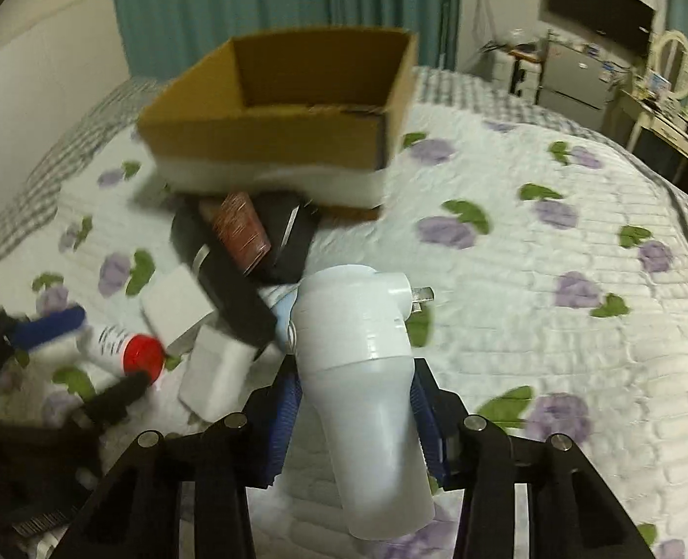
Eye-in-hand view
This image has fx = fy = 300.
Range to point (429, 316)? Report lengths in cm.
=> 18.9 centimeters.
Let me check the distance from point (438, 348) to point (340, 177). Report lengths in cm.
=> 13.5 centimeters.
From point (365, 326), how far is point (358, 505)? Report lengths in cm.
=> 6.1 centimeters.
Say the depth of point (365, 326). Report lengths in cm.
=> 9.2 centimeters.
How far apart are point (333, 464) and point (429, 316) in real space, point to point? Report lengths in cm.
=> 12.1 centimeters.
Distance of point (438, 348) from the lens? Report lengths in cm.
=> 17.5 centimeters.
Is point (358, 505) set back farther from the camera than point (498, 367)? Answer yes or no.
=> No.
